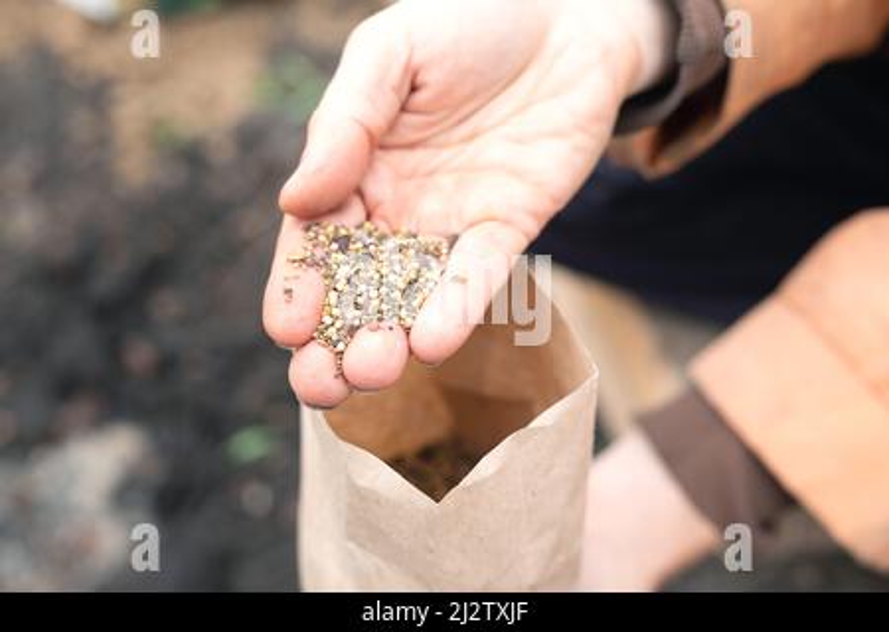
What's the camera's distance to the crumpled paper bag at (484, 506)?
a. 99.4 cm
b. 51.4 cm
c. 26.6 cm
b.

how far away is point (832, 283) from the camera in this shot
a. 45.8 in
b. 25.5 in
b.

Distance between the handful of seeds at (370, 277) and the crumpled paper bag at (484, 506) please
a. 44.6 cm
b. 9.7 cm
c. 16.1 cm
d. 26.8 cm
b.

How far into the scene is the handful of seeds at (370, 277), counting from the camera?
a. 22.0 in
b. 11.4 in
a.

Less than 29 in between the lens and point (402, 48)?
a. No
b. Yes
b.

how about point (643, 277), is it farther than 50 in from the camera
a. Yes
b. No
b.

